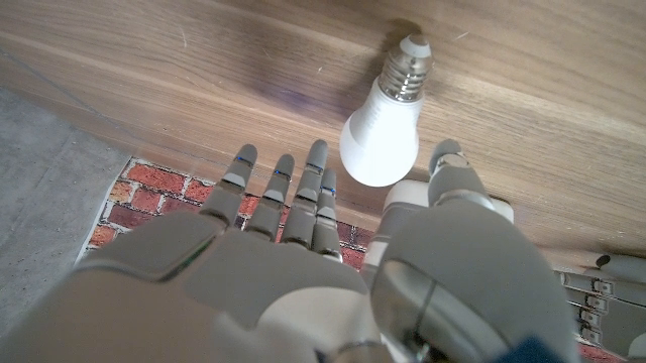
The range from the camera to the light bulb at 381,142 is 0.146 meters.
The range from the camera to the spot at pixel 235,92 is 0.223 meters.
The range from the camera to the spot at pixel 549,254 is 0.414 meters.
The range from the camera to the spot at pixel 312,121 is 0.232 meters.
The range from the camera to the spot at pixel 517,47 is 0.114 meters.
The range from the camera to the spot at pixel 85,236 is 0.691 meters.
